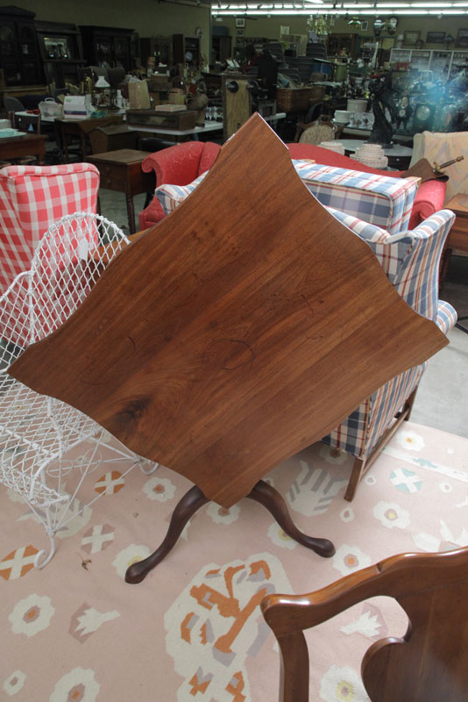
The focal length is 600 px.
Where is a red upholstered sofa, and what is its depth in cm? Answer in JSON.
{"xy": [208, 152], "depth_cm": 387.2}
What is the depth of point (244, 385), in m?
1.317
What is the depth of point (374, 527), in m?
1.893
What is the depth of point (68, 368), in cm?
134.5
